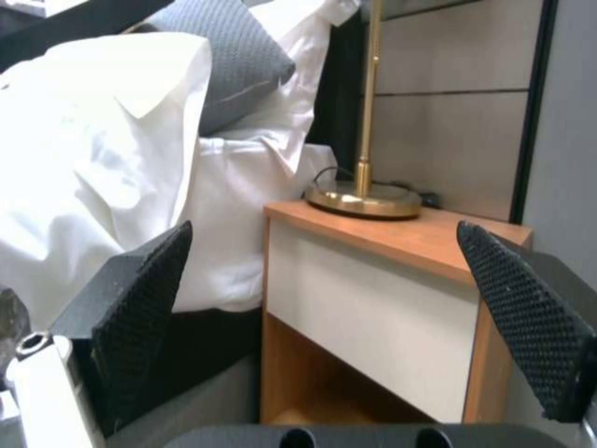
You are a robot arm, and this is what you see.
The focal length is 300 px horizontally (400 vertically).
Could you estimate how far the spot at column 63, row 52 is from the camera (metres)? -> 0.328 metres or so.
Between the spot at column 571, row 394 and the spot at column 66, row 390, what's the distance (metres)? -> 0.114 metres
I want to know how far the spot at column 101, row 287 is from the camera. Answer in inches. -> Approximately 3.2 inches.
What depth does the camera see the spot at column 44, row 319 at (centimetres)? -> It's roughly 25.4 centimetres from the lens.
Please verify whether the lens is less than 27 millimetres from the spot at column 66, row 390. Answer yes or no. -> No.
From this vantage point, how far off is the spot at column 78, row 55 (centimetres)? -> Roughly 32.8 centimetres from the viewpoint.
